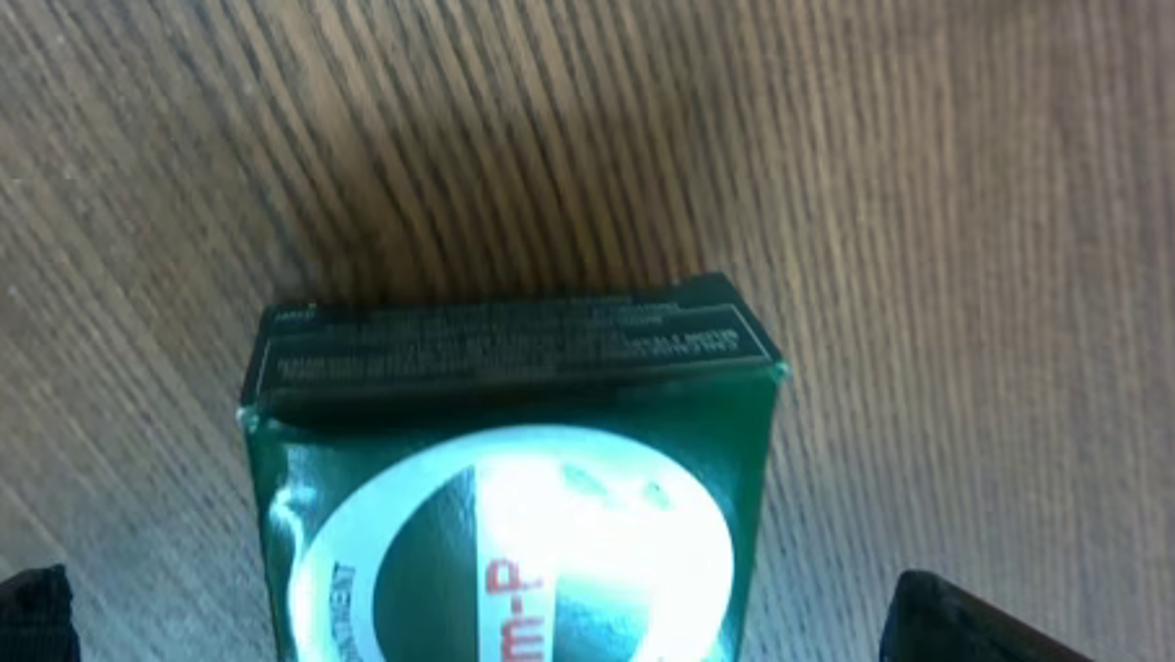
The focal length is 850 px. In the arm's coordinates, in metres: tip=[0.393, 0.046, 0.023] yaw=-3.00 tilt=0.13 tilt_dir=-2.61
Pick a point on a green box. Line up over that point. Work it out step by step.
Green box: pixel (509, 447)
Where the gripper would land: (468, 564)
Error right in the picture: about 0.005 m
Error up in the picture: about 0.016 m
Picture right, in the arm's axes = (cos(yaw), sin(yaw)) = (cos(-3.00), sin(-3.00)) = (-0.990, -0.141)
Picture up, in the arm's axes = (-sin(yaw), cos(yaw)) = (0.141, -0.990)
Move = error right * picture right + error up * picture up = 0.005 * (-0.990, -0.141) + 0.016 * (0.141, -0.990) = (-0.003, -0.017) m
Goal = tip + move = (0.393, 0.046) + (-0.003, -0.017) = (0.390, 0.029) m
Distance to move = sqrt((-0.003)^2 + (-0.017)^2) = 0.017 m
Lined up already (within 0.02 m)? 0.017 < 0.02, so yes
